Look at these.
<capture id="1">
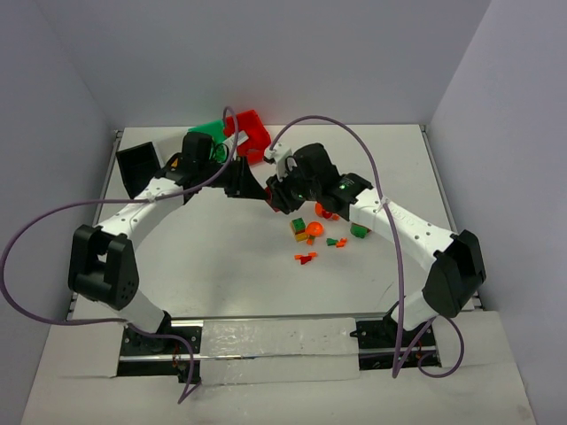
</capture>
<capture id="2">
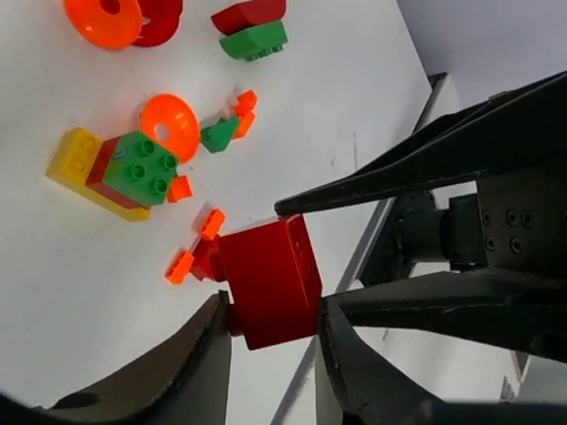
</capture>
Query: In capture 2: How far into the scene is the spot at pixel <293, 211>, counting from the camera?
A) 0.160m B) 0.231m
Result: A)
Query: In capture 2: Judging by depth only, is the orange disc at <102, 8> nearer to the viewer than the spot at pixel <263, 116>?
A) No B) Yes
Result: B)
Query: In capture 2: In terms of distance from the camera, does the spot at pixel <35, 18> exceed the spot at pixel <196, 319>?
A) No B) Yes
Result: B)
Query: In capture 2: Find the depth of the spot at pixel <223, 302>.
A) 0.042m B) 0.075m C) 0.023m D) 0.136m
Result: D)
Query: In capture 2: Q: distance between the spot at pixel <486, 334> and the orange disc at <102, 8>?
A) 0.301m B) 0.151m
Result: A)
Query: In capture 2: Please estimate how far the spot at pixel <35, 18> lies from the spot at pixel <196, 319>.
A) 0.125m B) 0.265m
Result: B)
